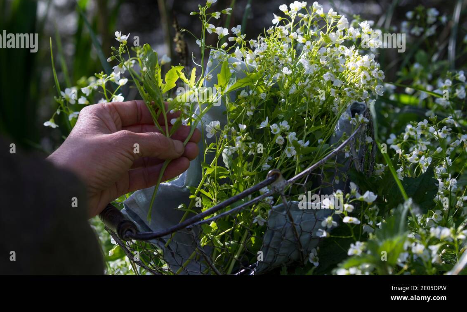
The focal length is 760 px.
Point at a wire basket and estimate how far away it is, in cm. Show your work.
Pixel: (241, 222)
Edges: (136, 263), (372, 171)
Span in pixels = √((372 - 136)² + (263 - 171)²) = 253 px
Real span ≈ 25.0 cm
Depth = focal length · real span / span in pixels = 760 · 25.0 / 253 = 75.1 cm
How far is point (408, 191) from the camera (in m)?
0.768
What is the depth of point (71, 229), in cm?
59.7
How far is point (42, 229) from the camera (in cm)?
58.2
